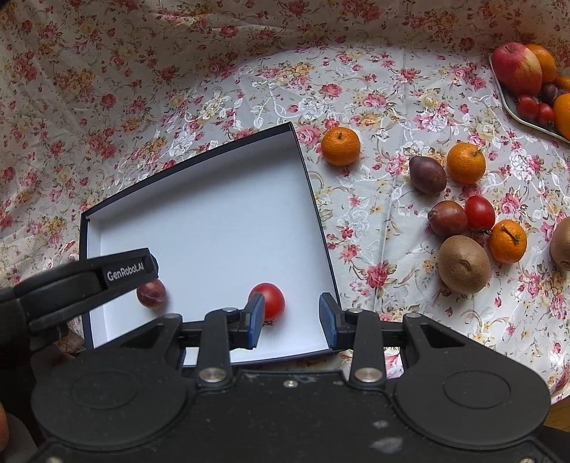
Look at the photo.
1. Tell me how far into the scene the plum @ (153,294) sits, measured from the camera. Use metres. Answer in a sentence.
Relative to the camera, the plum @ (153,294) sits at a depth of 0.26 m.
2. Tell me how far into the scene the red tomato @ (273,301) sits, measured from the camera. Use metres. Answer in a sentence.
Relative to the camera, the red tomato @ (273,301) sits at a depth of 0.23 m.
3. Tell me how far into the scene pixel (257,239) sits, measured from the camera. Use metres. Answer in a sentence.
Relative to the camera, pixel (257,239) sits at a depth of 0.27 m.
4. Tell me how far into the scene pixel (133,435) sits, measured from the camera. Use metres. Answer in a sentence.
Relative to the camera, pixel (133,435) sits at a depth of 0.03 m.
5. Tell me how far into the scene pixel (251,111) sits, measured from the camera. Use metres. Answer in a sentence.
Relative to the camera, pixel (251,111) sits at a depth of 0.32 m.
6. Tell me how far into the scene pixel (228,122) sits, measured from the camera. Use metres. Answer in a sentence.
Relative to the camera, pixel (228,122) sits at a depth of 0.32 m.
